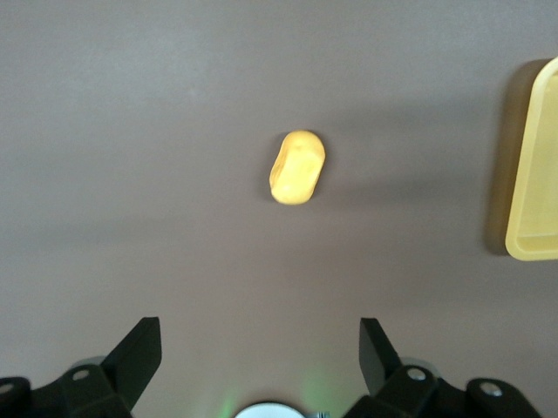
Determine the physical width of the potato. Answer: 6 centimeters
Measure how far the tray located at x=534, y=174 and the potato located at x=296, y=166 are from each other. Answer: 32 centimeters
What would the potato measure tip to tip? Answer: 10 centimeters
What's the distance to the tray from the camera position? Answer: 44 centimeters
